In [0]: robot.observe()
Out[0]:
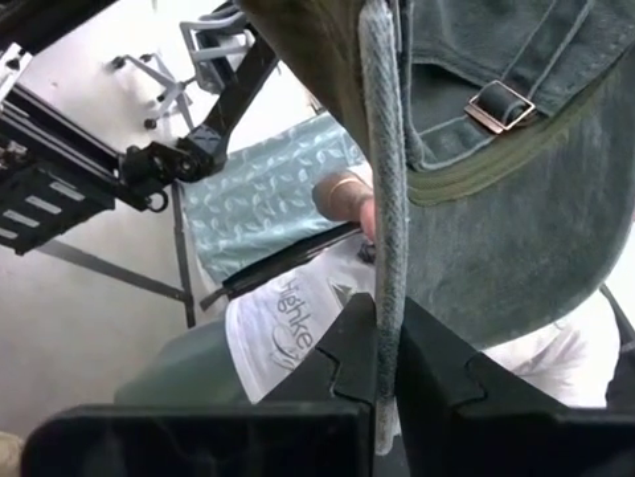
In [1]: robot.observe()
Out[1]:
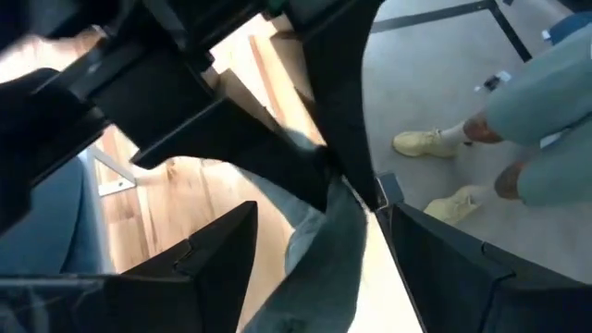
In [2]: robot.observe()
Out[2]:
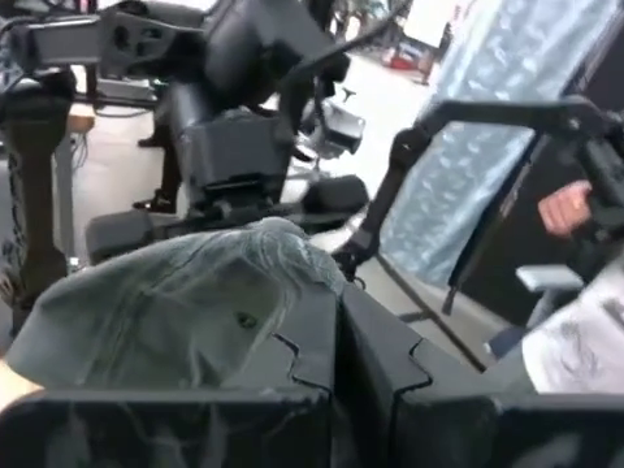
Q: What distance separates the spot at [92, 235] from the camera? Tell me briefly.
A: I'd estimate 0.25 m.
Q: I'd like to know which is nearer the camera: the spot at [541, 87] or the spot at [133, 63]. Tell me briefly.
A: I'd say the spot at [133, 63].
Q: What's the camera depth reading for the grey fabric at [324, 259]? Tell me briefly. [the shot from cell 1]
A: 0.10 m from the camera.
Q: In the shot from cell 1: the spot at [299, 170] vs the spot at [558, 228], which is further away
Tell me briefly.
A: I think the spot at [558, 228].
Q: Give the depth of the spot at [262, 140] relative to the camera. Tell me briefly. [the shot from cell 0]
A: 2.66 m from the camera.
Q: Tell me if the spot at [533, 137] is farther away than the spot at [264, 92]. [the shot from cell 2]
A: yes
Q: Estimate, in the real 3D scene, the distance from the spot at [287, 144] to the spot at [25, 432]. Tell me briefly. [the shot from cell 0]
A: Roughly 1.80 m.
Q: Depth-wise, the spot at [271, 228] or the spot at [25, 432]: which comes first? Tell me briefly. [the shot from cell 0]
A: It's the spot at [25, 432].
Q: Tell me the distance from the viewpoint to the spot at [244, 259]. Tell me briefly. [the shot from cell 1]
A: It's roughly 0.09 m from the lens.
